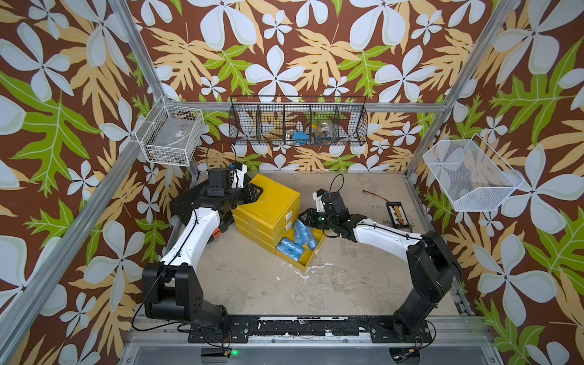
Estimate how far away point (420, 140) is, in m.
1.118
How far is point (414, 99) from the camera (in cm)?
95.1
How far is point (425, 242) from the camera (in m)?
0.517
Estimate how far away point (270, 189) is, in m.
0.874
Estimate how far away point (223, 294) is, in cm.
83.6
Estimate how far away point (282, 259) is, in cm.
92.4
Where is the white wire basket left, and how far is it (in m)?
(168, 133), 0.871 m
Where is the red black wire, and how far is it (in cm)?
(363, 190), 114.4 cm
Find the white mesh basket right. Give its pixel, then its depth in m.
(455, 163), 0.913 m
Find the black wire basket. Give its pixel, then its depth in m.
(271, 119), 0.982 m
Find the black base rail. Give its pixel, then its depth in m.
(338, 329), 0.767 m
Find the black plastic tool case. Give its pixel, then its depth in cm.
(198, 196), 62.6 cm
